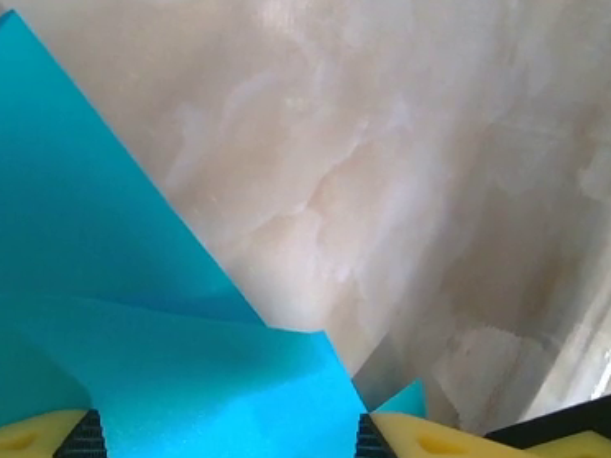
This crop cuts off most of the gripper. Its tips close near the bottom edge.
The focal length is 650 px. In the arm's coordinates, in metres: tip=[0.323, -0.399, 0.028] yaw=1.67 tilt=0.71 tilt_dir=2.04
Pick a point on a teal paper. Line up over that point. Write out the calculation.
Teal paper: pixel (229, 417)
Where the gripper would land: (191, 416)
Error right in the image ≈ 0.008 m
Error up in the image ≈ -0.003 m
Image right, in the arm's axes = (cos(yaw), sin(yaw)) = (cos(1.67), sin(1.67)) = (-0.099, 0.995)
Image up, in the arm's axes = (-sin(yaw), cos(yaw)) = (-0.995, -0.099)
Move = error right × image right + error up × image up = 0.008 × (-0.099, 0.995) + (-0.003) × (-0.995, -0.099) = (0.002, 0.008) m
New position = tip + move = (0.323, -0.399) + (0.002, 0.008) = (0.325, -0.391) m
Distance to move = √(0.002² + 0.008²) = 0.008 m
Lined up to begin with (within 0.02 m)? 0.008 < 0.02, so yes
